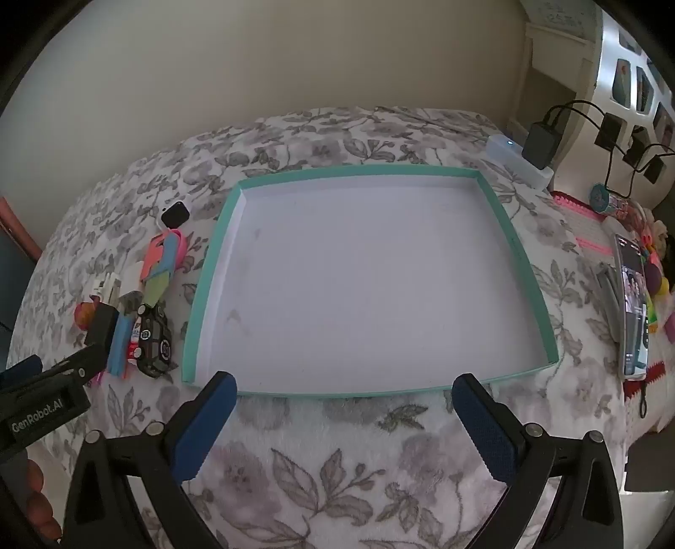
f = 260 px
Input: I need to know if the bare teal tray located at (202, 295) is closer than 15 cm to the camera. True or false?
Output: false
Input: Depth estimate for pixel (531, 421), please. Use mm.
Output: The depth is 149 mm.
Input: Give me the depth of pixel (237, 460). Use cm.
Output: I'd say 15.6 cm.
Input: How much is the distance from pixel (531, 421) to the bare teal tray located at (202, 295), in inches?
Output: I get 11.6 in.
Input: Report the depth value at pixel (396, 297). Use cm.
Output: Estimated at 20.9 cm.
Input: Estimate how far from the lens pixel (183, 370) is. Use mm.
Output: Around 163 mm.
